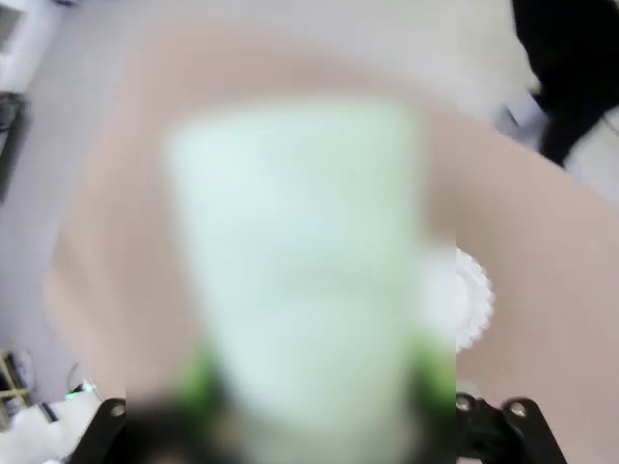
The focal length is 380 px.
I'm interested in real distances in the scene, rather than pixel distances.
Measured point to point, pixel (x=499, y=49) and pixel (x=505, y=170) are 113.8 centimeters apart.
Pixel (x=301, y=30) is farther from the camera than pixel (x=595, y=304) by 128.6 centimeters.
Pixel (x=607, y=213) lies at a distance from pixel (x=301, y=30) of about 158.2 centimeters.
